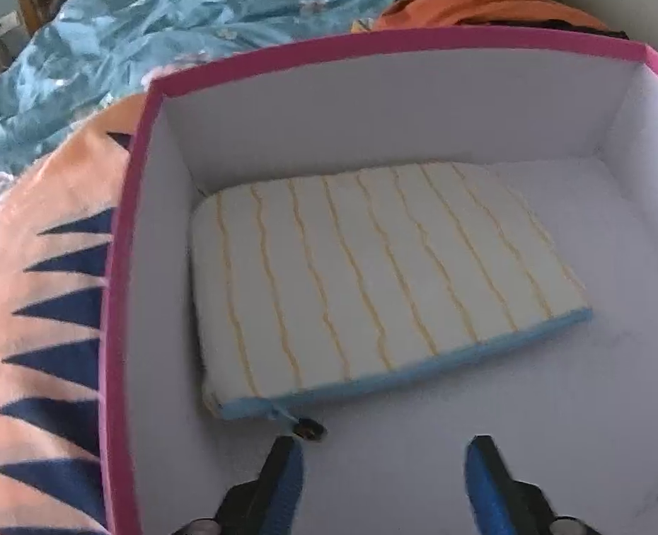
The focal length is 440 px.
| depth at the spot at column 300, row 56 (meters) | 0.185 |
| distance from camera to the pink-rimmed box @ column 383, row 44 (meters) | 0.189 |
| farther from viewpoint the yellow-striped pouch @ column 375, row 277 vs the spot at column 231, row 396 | yellow-striped pouch @ column 375, row 277 |
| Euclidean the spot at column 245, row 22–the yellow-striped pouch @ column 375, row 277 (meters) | 0.740 |
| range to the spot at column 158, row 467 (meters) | 0.112 |
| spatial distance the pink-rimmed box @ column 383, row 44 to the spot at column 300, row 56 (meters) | 0.039 |
